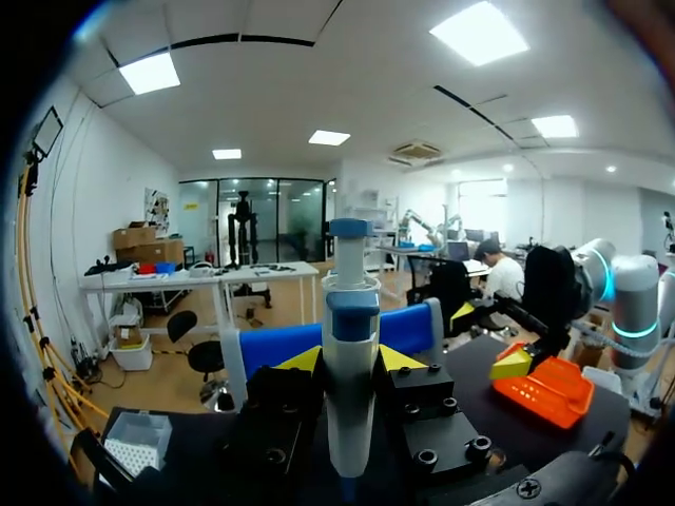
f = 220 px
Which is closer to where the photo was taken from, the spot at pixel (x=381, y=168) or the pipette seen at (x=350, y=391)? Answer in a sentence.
Of the spot at pixel (x=381, y=168) and the pipette seen at (x=350, y=391), the camera is closer to the pipette seen at (x=350, y=391).

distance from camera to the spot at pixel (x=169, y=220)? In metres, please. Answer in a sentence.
Along the camera's viewing axis, the spot at pixel (x=169, y=220) is 3.68 m out.

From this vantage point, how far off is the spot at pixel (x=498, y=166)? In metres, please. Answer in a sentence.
Relative to the camera, the spot at pixel (x=498, y=166) sits at a depth of 3.43 m.

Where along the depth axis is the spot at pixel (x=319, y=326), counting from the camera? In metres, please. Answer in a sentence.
The camera is separated from the spot at pixel (x=319, y=326) by 0.25 m.

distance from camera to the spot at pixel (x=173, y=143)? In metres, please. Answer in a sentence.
From the look of it, the spot at pixel (x=173, y=143) is 2.59 m from the camera.

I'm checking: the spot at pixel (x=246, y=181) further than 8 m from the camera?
Nope

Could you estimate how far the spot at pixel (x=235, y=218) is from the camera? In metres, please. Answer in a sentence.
The photo places the spot at pixel (x=235, y=218) at a depth of 2.70 m.

